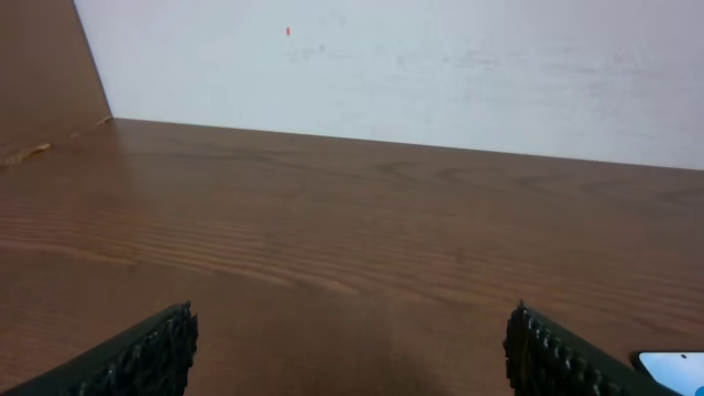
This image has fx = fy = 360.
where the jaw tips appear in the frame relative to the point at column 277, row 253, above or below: Below.
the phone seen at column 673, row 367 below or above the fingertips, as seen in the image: Below.
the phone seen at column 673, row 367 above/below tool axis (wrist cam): 15.3 centimetres down.
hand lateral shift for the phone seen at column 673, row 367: 23.4 centimetres right.
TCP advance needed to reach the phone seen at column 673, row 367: 10.8 centimetres.
